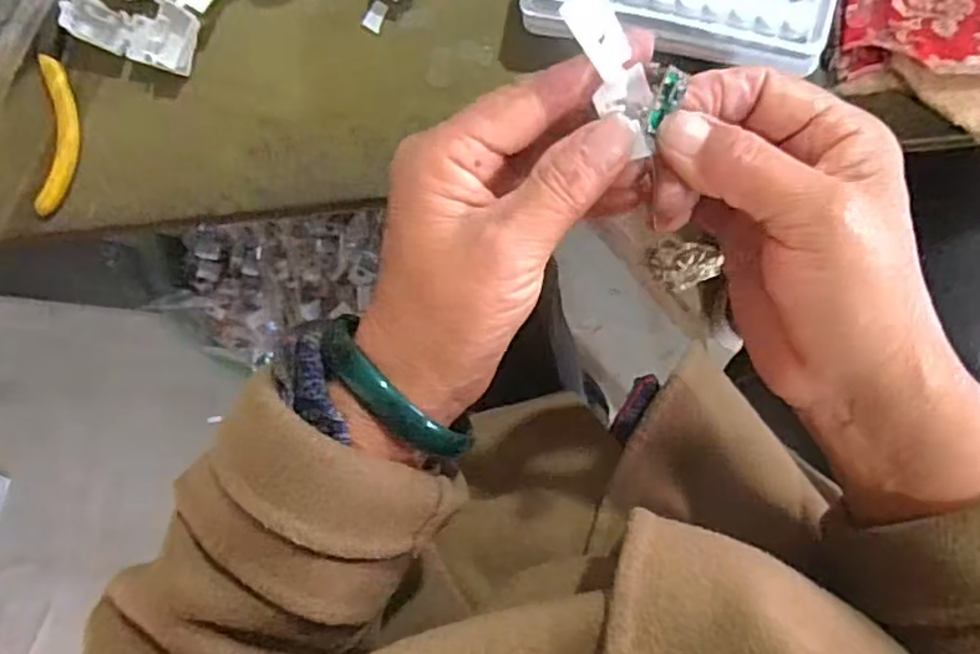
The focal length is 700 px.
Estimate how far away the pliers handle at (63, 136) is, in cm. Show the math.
Edge pixels: (50, 55), (46, 220)
Real size ≈ 7.6 cm
Size in pixels = √((50 - 46)² + (220 - 55)²) = 165 px
Depth = focal length · real size / size in pixels = 700 · 7.6 / 165 = 32.2 cm
